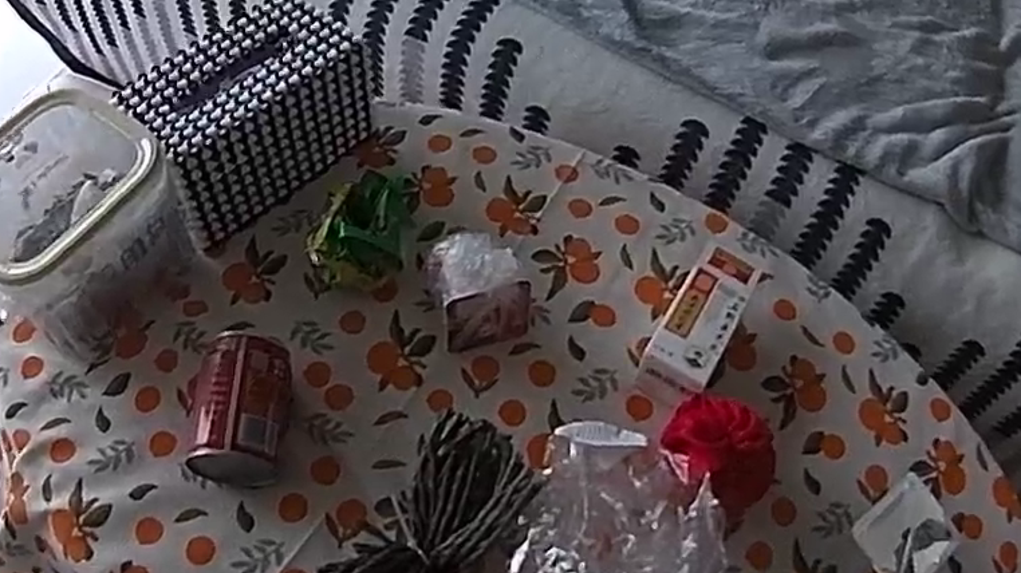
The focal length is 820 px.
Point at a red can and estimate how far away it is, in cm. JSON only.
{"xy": [239, 407], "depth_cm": 52.1}
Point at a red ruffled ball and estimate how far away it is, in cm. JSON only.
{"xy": [718, 449], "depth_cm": 47.1}
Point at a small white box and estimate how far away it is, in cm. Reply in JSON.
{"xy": [700, 320], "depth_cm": 54.7}
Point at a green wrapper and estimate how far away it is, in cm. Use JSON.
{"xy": [359, 222], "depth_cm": 61.1}
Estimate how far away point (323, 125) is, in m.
0.64
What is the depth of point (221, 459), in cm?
51.8
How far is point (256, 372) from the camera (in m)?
0.54
